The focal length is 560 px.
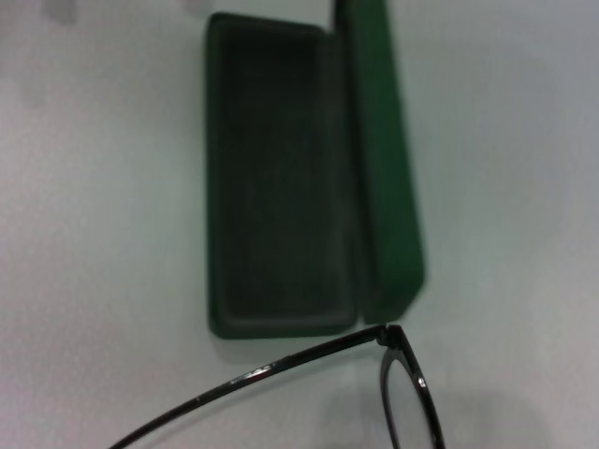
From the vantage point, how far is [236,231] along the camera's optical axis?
0.270m

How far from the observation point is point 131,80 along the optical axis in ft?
0.969

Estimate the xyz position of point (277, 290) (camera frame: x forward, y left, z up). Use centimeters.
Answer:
(26.5, 1.3, -3.0)

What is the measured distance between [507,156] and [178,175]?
0.204 m

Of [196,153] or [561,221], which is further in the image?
[561,221]

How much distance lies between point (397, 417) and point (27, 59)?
0.821 feet

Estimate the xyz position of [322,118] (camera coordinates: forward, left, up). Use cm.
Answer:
(30.8, -0.9, 5.9)

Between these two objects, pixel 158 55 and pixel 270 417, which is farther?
pixel 158 55

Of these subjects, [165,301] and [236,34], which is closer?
[165,301]

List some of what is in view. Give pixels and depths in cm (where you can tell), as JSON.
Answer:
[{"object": "case", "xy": [282, 187], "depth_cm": 28.5}, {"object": "glasses", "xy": [386, 335]}]

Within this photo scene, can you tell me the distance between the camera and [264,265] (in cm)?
26.7

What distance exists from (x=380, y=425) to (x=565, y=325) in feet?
0.427

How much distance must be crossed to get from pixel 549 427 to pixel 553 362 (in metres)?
0.035

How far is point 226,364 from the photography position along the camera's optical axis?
25.7 cm

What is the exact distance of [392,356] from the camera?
0.278 meters

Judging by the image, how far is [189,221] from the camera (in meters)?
0.275

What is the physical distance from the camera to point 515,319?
0.314 metres

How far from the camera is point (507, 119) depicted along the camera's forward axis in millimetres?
367
